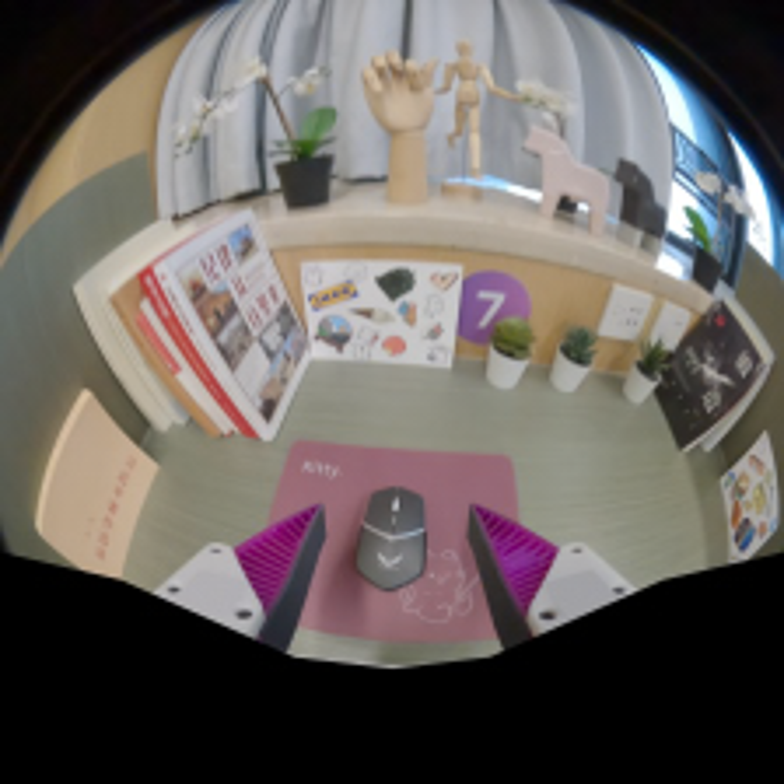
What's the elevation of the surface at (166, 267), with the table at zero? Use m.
0.236 metres
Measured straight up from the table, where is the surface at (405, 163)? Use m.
0.273 metres
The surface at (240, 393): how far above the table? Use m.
0.080 metres
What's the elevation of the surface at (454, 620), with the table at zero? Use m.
0.000 metres
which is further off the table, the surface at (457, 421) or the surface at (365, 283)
The surface at (365, 283)
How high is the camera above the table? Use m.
0.304 metres
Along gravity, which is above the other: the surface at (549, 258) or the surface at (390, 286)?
The surface at (549, 258)
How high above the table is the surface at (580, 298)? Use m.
0.128 metres
